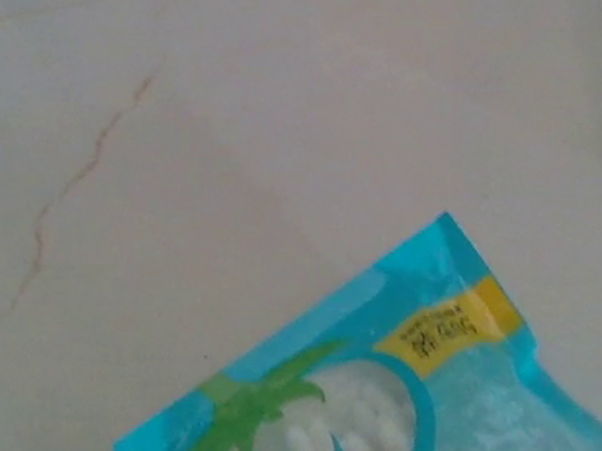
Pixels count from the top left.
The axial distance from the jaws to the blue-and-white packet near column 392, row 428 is 2.6 cm.
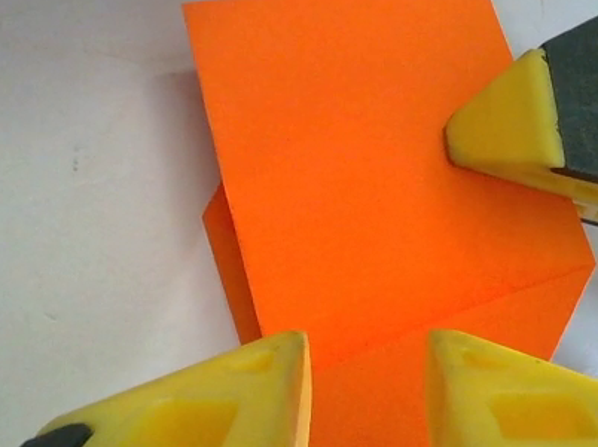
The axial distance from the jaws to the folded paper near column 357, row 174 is 8.0 cm.
